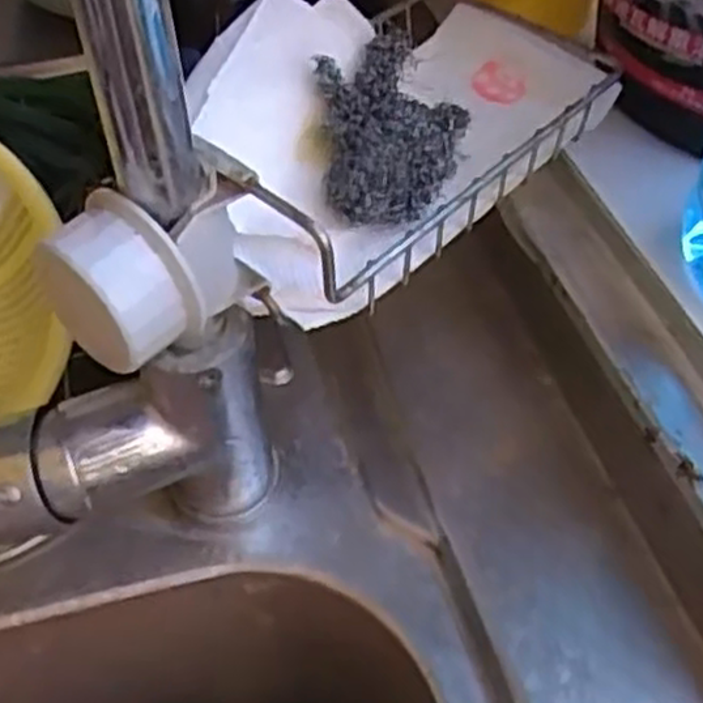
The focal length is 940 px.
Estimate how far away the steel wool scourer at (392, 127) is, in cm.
36.0
